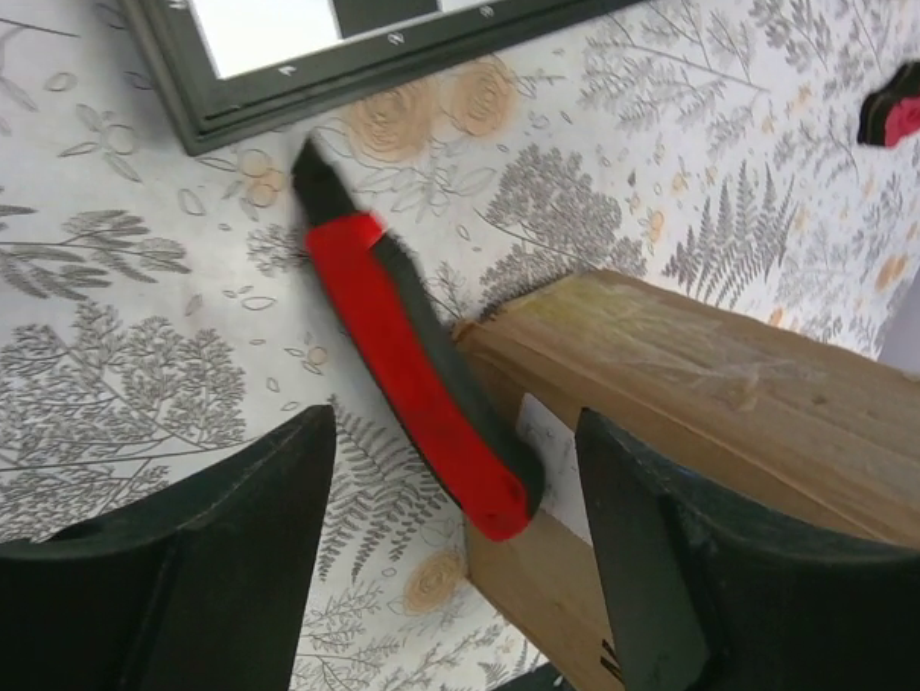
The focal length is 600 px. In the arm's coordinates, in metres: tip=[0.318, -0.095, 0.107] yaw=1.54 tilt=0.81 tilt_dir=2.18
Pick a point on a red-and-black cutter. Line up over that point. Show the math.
Red-and-black cutter: at (412, 375)
Where the gripper would land: (297, 320)
Gap right in the picture ~ 0.021 m
Gap up in the picture ~ -0.012 m
Picture right, in the arm's axes = (cos(yaw), sin(yaw)) = (cos(1.54), sin(1.54)) = (0.031, 1.000)
Picture up, in the arm's axes = (-sin(yaw), cos(yaw)) = (-1.000, 0.031)
Move = gap right * picture right + gap up * picture up = 0.021 * (0.031, 1.000) + (-0.012) * (-1.000, 0.031) = (0.013, 0.021) m
Goal = tip + move = (0.318, -0.095) + (0.013, 0.021) = (0.331, -0.074) m
Distance to move = sqrt(0.013**2 + 0.021**2) = 0.025 m
Lined up already (within 0.02 m)? 0.025 >= 0.02, so no
